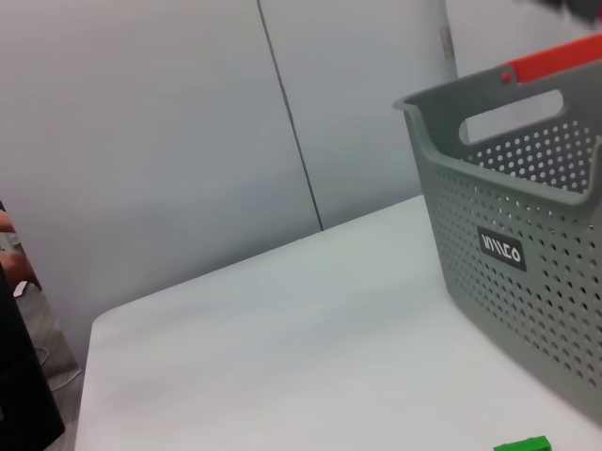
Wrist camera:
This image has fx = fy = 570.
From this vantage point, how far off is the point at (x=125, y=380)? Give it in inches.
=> 23.5 inches
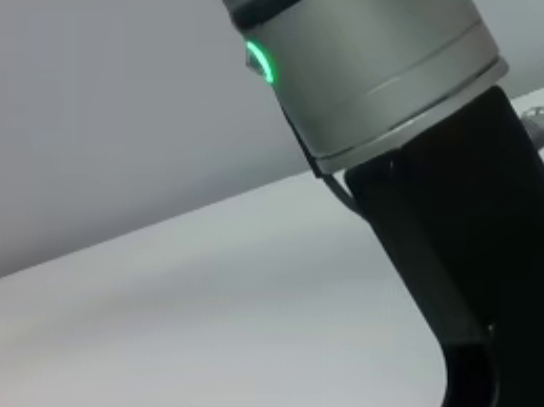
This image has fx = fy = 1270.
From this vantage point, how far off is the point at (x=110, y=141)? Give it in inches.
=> 33.6 inches
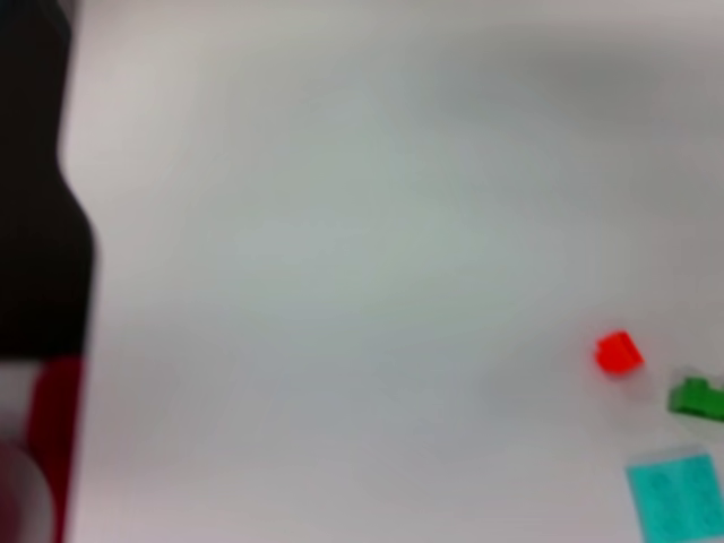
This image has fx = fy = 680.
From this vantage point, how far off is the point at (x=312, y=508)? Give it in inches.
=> 10.9 inches
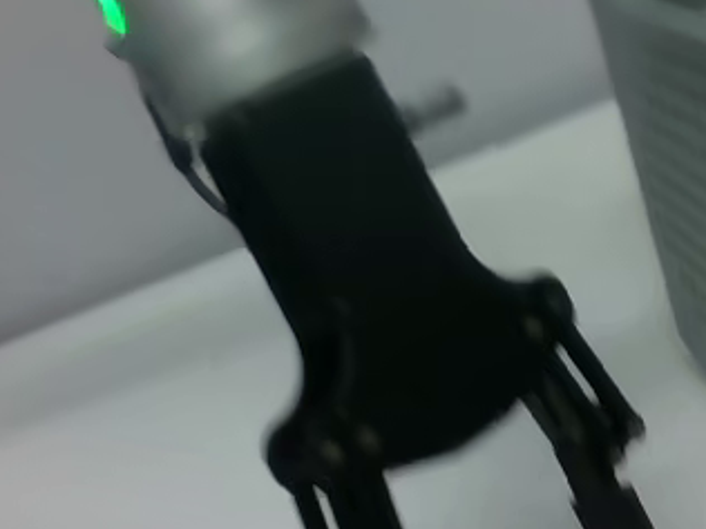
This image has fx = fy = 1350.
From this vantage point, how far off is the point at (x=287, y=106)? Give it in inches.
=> 13.8 inches
